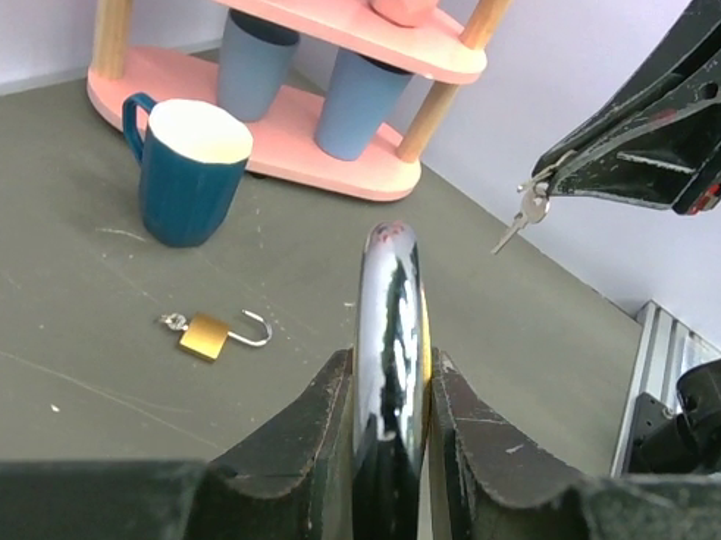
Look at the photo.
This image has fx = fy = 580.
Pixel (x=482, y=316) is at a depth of 65 cm.
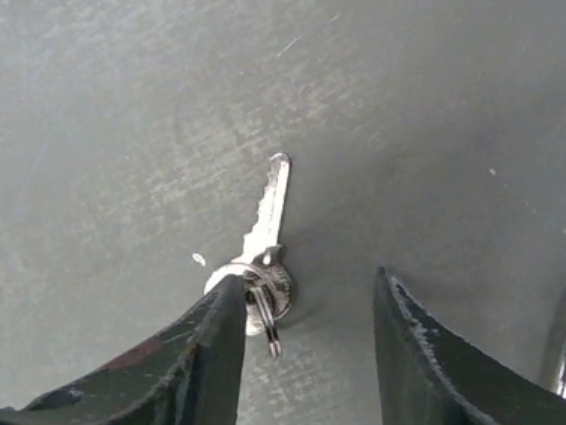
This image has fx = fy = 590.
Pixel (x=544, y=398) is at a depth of 7 cm.
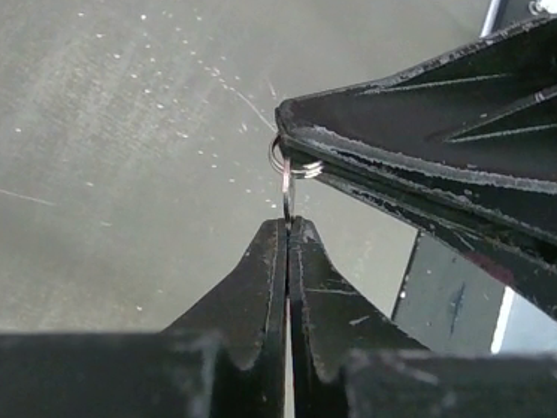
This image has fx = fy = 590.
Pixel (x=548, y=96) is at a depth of 13 cm.
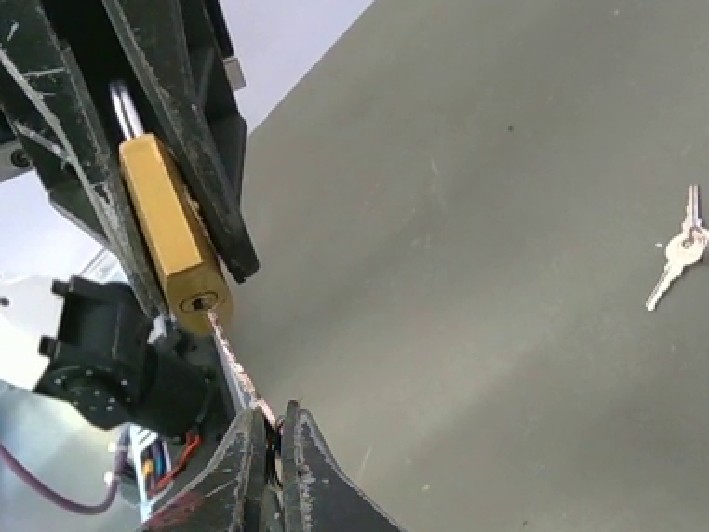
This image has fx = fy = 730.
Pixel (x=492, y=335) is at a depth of 44 cm.
